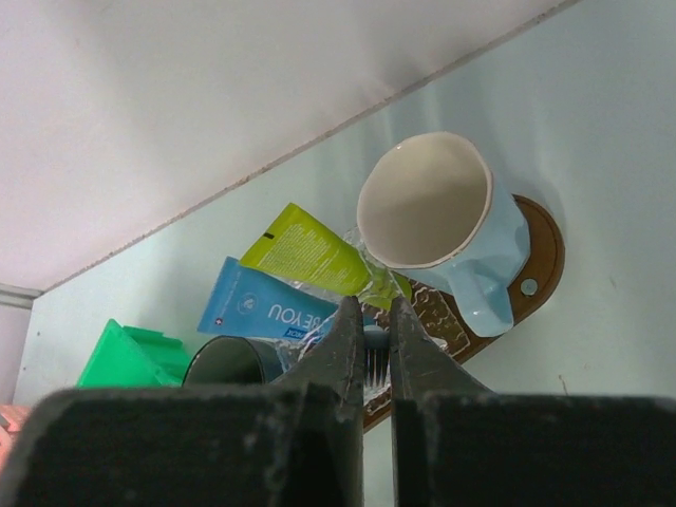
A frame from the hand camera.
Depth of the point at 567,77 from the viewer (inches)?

around 14.2 inches

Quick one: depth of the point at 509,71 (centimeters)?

around 39.6 centimeters

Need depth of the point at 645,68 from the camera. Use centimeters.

around 32.2 centimeters

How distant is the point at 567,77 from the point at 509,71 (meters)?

around 0.054 meters

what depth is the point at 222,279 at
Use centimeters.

around 26.5 centimeters

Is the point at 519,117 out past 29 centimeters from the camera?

yes

